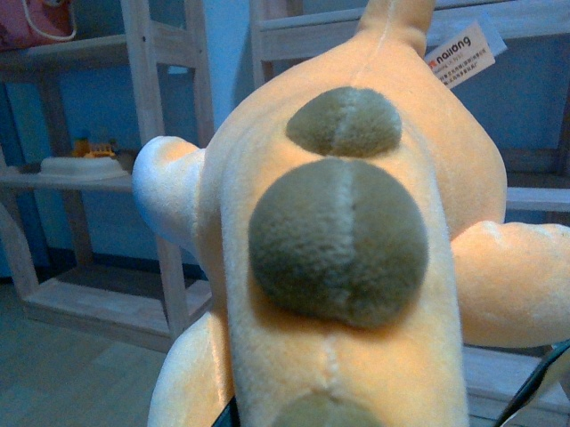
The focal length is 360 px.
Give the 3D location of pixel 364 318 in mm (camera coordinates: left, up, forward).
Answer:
(-15, -19, 66)

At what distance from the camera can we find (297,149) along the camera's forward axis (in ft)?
0.24

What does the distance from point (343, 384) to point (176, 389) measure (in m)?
0.07

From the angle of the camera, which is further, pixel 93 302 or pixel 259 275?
pixel 93 302

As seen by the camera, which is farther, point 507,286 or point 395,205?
point 507,286

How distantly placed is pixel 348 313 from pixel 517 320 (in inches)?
2.68

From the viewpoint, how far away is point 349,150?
0.07 metres

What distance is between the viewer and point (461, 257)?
0.11 meters

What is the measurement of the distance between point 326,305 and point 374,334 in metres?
0.01

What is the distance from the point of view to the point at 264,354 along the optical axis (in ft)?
0.23

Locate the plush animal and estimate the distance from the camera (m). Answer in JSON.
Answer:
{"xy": [357, 267], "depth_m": 0.065}

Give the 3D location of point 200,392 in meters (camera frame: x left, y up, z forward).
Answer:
(0.025, -0.051, 0.103)

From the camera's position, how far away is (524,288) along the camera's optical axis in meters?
0.10

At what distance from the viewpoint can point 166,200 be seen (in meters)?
0.13

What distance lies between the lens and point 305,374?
0.212 ft

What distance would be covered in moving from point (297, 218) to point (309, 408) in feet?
0.11

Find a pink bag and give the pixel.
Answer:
(36,23)

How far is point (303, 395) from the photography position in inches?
2.50

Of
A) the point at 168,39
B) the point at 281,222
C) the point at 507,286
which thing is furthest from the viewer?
the point at 168,39
